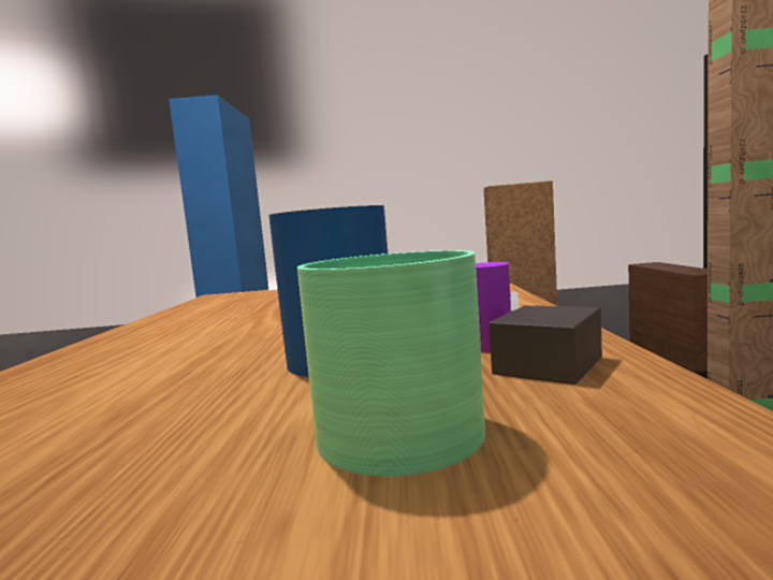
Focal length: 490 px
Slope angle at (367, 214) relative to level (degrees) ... 90
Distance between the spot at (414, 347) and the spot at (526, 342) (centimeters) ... 13.8
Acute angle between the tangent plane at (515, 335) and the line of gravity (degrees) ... 0
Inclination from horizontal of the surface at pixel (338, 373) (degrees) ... 90
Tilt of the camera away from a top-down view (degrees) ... 83
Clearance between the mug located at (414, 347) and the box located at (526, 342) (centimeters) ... 3.2
